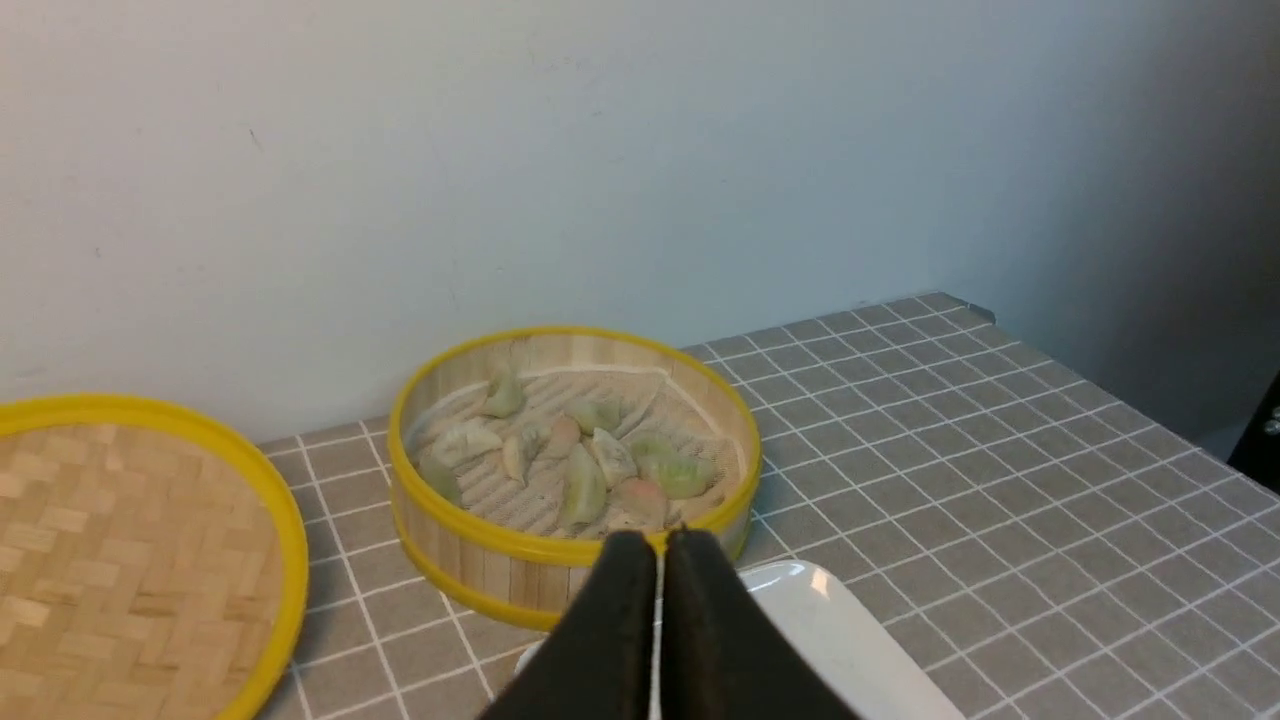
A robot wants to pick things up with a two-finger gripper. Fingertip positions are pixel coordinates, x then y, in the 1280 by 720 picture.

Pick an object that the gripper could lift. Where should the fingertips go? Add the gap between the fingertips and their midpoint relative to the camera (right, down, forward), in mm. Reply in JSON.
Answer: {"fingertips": [[551, 463], [622, 501]], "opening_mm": 57, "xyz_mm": [-40, 77, 622]}

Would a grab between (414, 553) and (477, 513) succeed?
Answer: Yes

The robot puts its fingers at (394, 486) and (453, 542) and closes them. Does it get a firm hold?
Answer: No

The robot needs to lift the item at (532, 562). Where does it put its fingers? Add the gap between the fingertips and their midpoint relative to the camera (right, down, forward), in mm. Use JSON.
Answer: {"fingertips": [[407, 555], [497, 519]], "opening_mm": 59, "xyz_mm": [-118, 103, 558]}

